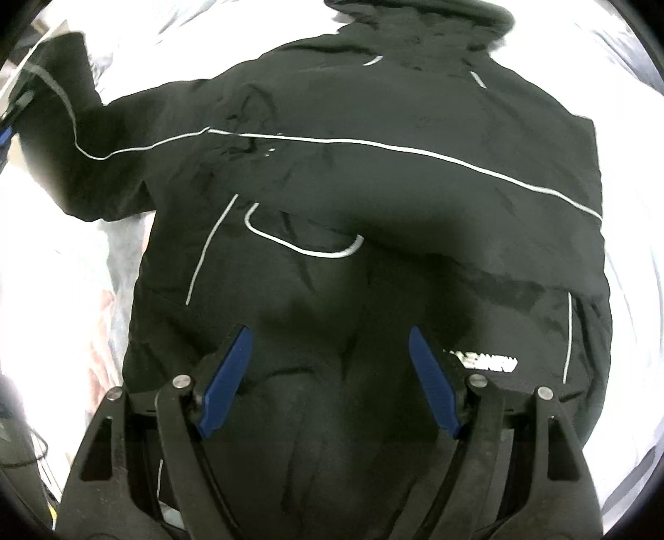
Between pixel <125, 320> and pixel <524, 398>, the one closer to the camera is pixel <524, 398>.
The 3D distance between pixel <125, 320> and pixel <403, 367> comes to 284 mm.
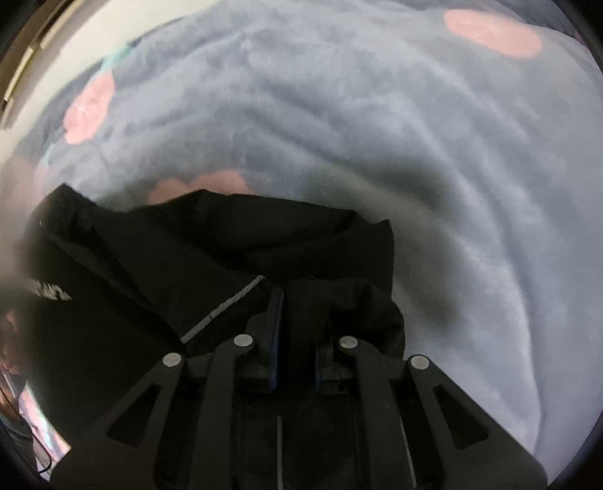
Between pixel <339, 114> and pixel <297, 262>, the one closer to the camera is pixel <297, 262>.
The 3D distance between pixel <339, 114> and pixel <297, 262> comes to 117 mm.
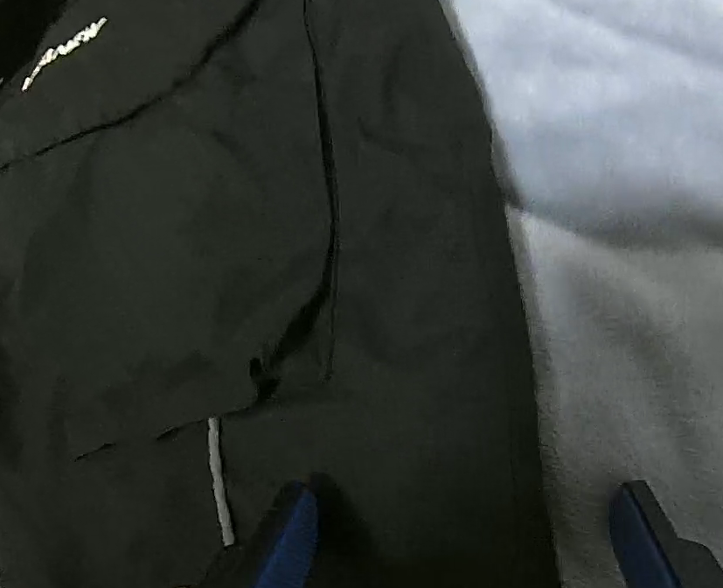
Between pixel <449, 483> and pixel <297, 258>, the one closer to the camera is pixel <449, 483>.
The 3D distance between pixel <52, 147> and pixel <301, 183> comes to 141 mm.
